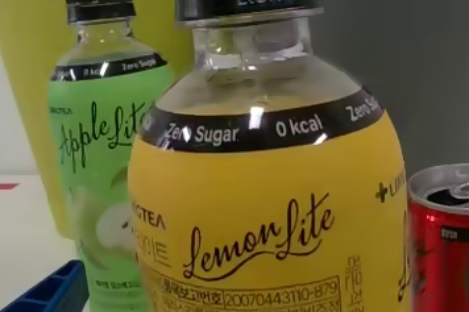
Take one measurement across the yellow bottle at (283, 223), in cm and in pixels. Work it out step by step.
Physical span ≈ 5.7 cm
Edges: (134, 230), (405, 218)
Apparent span = √((405 - 134)² + (230 - 218)²) = 271 px
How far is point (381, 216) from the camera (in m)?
0.100
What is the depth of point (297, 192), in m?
0.091
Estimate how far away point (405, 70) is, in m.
0.334
